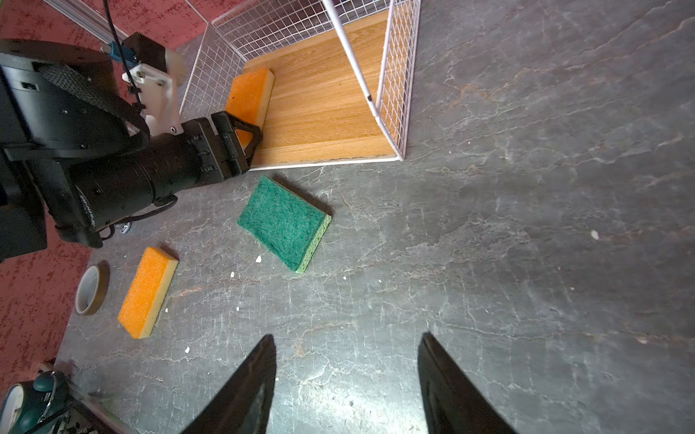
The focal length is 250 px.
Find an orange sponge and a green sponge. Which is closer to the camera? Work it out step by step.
Orange sponge: at (143, 302), depth ≈ 37.6 cm
Green sponge: at (286, 222), depth ≈ 28.4 cm
Depths: 28.4 < 37.6
Answer: green sponge
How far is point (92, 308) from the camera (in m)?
0.46
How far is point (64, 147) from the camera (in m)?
0.17
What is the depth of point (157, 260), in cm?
38.5
